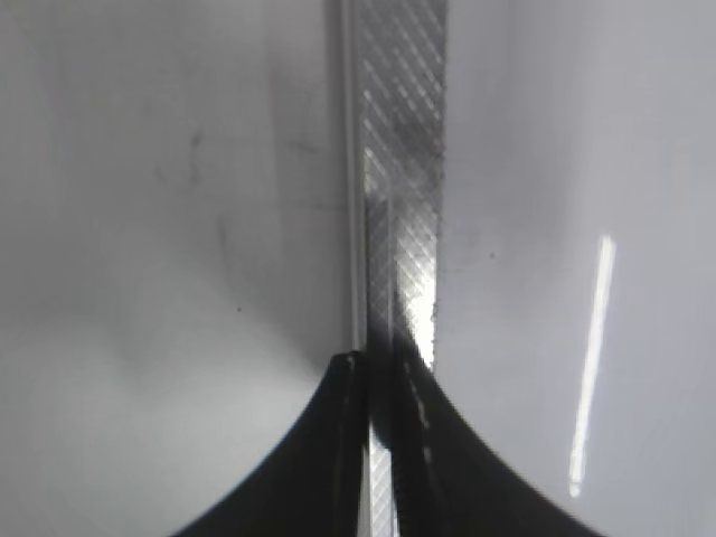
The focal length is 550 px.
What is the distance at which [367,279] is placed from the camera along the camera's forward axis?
0.109m

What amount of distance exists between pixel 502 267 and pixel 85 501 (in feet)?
0.354

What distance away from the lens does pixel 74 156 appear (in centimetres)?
9.9

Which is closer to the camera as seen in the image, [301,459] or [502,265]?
[301,459]

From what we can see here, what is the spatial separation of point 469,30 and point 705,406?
0.124 m

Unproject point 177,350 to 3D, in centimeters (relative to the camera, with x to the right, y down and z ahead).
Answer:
(-3.8, 2.1, 11.7)

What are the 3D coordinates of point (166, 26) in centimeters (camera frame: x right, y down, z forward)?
(-3.3, -3.8, 9.5)

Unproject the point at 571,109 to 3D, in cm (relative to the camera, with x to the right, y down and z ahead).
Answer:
(4.3, -2.8, 11.1)

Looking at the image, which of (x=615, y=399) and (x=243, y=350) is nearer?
(x=243, y=350)

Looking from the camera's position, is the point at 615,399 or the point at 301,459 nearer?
the point at 301,459

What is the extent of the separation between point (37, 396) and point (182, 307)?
35 mm

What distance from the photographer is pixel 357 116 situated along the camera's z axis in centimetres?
10.2

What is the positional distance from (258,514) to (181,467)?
71 mm

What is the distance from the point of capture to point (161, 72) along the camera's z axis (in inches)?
3.83

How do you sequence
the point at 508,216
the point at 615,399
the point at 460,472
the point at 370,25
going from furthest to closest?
the point at 615,399 > the point at 508,216 > the point at 370,25 > the point at 460,472

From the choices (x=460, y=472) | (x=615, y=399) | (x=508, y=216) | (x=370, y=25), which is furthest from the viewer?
(x=615, y=399)

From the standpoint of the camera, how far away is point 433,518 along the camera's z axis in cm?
6.5

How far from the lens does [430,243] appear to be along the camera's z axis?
0.368ft

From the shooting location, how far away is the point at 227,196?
10.7cm

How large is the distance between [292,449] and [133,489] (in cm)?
6.7

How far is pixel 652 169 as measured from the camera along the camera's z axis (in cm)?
12.0

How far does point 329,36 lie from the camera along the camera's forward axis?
0.098 metres

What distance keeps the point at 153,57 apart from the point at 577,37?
78 mm
